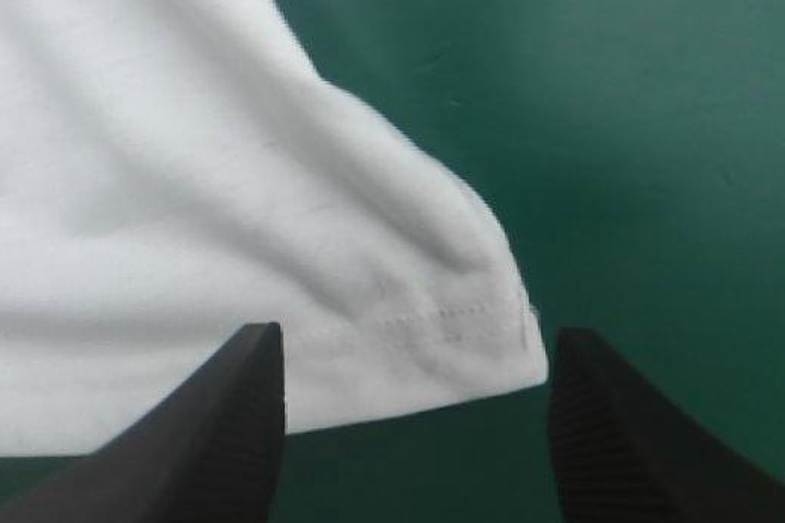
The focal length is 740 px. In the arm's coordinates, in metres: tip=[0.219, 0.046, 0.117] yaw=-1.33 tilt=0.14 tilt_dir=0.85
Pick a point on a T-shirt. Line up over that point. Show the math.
T-shirt: pixel (77, 14)
Where the gripper would land: (429, 291)
Gap right in the picture ≈ -0.072 m
Gap up in the picture ≈ 0.056 m
Picture right, in the arm's axes = (cos(yaw), sin(yaw)) = (cos(-1.33), sin(-1.33)) = (0.238, -0.971)
Picture up, in the arm's axes = (-sin(yaw), cos(yaw)) = (0.971, 0.238)
Move = gap right · picture right + gap up · picture up = -0.072 · (0.238, -0.971) + 0.056 · (0.971, 0.238) = (0.037, 0.083) m
Target = tip + move = (0.219, 0.046) + (0.037, 0.083) = (0.256, 0.129) m
Distance to move = √(0.037² + 0.083²) = 0.091 m
Lined up already (within 0.02 m)? 0.091 ≥ 0.02, so no
